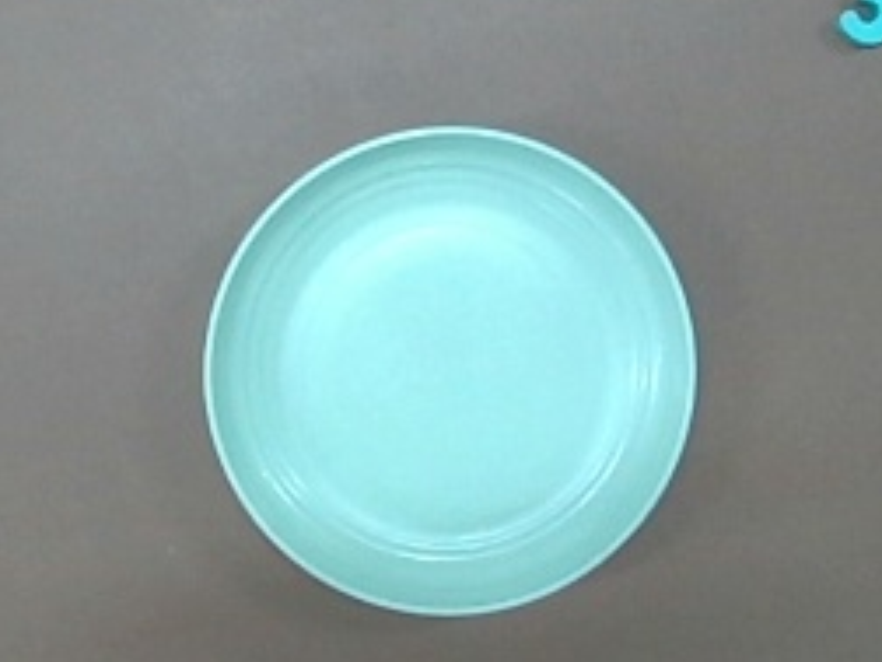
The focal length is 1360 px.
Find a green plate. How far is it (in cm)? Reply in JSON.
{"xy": [449, 341], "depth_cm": 56.2}
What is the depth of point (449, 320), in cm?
56.1
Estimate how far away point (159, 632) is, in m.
0.58
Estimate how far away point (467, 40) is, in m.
0.56
